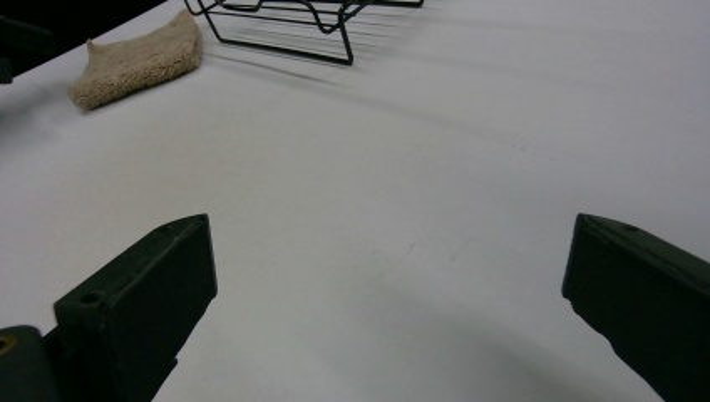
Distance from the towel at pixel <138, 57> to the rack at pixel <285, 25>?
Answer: 0.157 meters
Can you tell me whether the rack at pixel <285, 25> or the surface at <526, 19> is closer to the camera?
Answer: The surface at <526, 19>
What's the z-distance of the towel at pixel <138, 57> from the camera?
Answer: 0.377 meters
